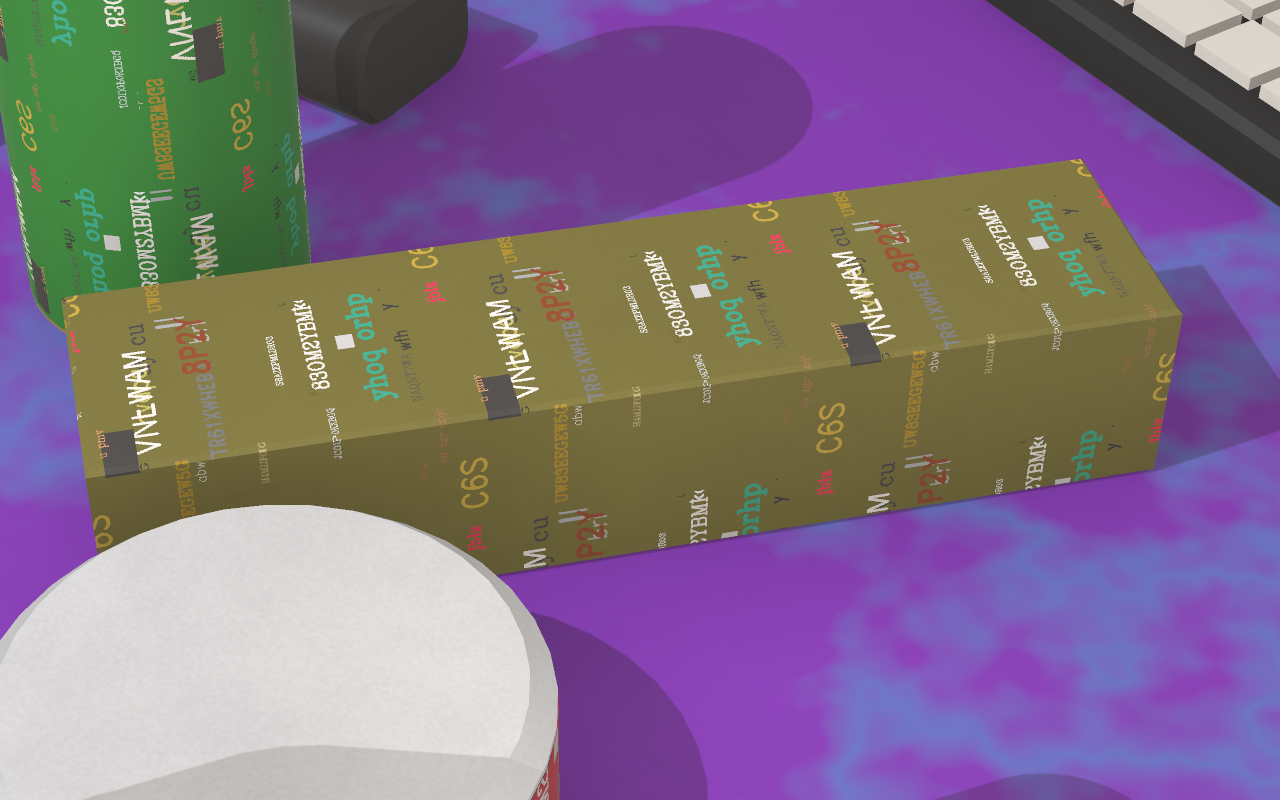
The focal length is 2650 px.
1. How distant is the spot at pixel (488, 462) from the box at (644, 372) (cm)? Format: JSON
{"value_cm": 2.9}
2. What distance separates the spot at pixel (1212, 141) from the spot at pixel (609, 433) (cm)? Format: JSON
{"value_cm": 17.2}
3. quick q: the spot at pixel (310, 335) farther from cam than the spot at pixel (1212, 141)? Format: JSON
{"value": false}
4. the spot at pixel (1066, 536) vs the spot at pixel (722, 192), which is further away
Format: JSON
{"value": "spot at pixel (722, 192)"}
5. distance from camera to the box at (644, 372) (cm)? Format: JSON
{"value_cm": 43.4}
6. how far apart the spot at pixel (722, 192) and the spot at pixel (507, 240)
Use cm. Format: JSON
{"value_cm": 8.5}
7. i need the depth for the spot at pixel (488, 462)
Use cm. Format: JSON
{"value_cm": 43.2}
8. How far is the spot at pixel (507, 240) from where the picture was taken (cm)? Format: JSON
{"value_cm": 46.1}
